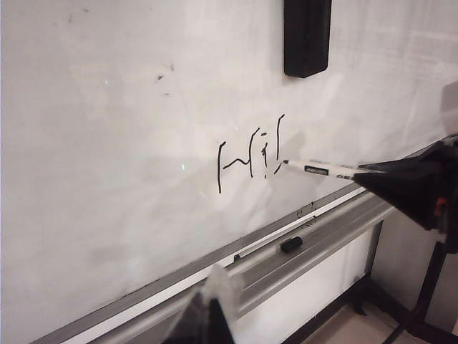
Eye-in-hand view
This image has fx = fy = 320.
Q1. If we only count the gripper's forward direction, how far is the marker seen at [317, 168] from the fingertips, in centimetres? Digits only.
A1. 18.7

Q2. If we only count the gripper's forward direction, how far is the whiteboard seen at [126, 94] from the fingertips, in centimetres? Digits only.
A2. 11.3

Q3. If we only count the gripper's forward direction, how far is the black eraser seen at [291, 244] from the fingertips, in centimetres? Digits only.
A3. 23.6

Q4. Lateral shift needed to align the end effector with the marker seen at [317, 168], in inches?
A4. right: 4.2

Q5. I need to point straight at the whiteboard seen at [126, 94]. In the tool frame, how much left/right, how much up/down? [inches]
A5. left: 3.0, up: 4.3

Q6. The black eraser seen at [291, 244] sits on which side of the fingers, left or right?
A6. right

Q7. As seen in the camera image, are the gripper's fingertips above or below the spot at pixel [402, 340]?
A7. above

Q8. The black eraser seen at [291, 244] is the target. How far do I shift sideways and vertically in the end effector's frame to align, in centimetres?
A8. right: 9.5, down: 14.2

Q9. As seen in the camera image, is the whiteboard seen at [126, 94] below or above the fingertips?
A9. above

